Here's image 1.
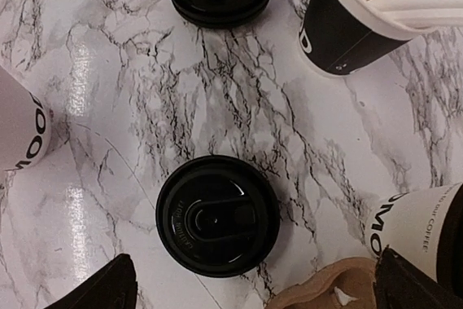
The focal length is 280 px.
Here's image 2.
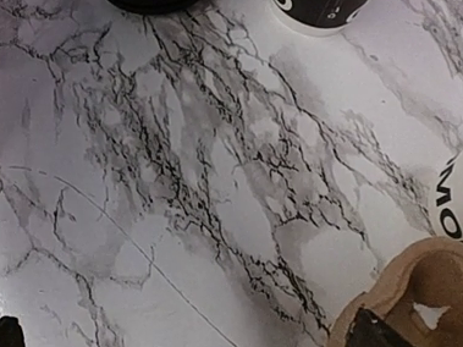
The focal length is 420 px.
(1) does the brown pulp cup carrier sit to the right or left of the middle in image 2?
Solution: Right
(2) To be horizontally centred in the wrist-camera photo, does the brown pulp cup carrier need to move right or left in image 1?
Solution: Left
